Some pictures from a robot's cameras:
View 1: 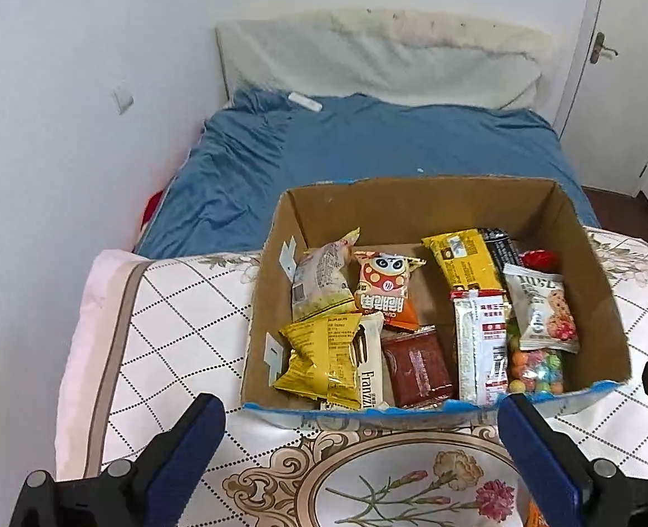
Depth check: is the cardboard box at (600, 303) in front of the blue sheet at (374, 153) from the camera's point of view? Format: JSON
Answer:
{"result": true}
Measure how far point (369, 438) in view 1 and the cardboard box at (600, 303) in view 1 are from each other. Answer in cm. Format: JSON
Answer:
{"result_cm": 27.1}
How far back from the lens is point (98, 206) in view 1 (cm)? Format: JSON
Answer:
{"result_cm": 77.7}
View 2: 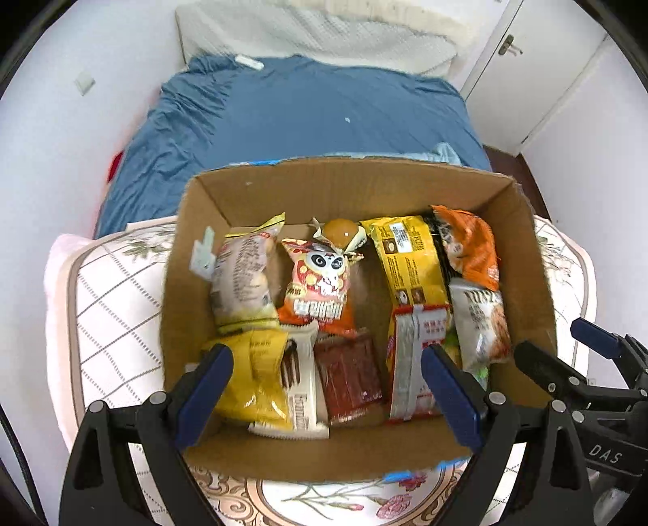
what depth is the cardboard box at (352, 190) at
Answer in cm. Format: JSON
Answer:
{"result_cm": 22.5}
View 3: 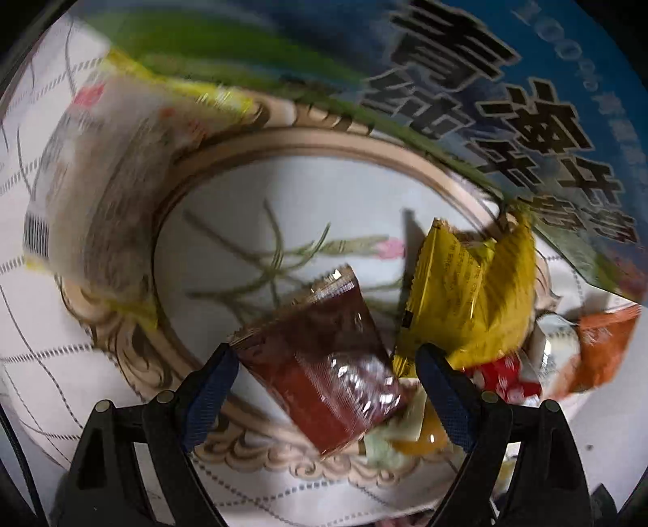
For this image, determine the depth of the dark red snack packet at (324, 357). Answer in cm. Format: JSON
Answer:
{"result_cm": 10.7}
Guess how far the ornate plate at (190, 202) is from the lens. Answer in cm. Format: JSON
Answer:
{"result_cm": 9.1}
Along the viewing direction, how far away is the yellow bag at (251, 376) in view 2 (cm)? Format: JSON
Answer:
{"result_cm": 18.6}
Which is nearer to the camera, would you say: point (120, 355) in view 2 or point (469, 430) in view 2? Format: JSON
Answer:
{"result": "point (469, 430) in view 2"}
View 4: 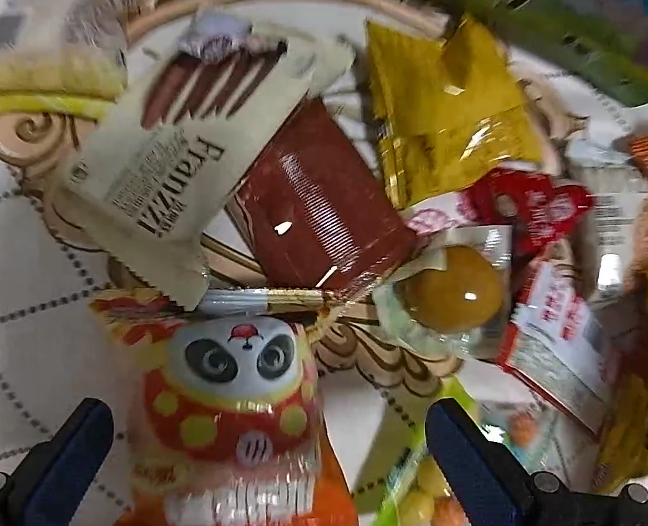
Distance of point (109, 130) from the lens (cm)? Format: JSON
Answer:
{"result_cm": 12.4}
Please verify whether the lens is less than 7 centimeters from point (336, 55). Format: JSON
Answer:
{"result": false}
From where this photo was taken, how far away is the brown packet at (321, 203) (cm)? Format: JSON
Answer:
{"result_cm": 14.4}
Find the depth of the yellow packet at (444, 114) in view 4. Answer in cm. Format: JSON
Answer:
{"result_cm": 14.6}
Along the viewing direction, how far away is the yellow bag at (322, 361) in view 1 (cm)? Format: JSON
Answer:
{"result_cm": 30.0}
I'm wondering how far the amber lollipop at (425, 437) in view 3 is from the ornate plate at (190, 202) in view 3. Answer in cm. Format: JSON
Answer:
{"result_cm": 17.0}
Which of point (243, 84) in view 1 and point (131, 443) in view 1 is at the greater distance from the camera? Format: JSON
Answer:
{"result": "point (243, 84) in view 1"}
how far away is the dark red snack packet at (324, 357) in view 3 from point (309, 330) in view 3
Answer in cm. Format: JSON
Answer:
{"result_cm": 1.4}
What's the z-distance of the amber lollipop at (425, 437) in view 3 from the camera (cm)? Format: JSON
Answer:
{"result_cm": 11.3}
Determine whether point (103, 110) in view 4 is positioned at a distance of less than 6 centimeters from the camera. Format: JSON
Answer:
{"result": false}
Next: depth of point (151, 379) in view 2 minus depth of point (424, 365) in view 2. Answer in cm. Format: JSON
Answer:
{"result_cm": 11.0}
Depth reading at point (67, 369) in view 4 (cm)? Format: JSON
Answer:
{"result_cm": 11.6}
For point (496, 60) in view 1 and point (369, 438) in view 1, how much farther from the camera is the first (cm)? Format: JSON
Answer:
{"result_cm": 85.4}
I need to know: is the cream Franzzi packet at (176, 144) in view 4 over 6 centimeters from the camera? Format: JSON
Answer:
{"result": true}
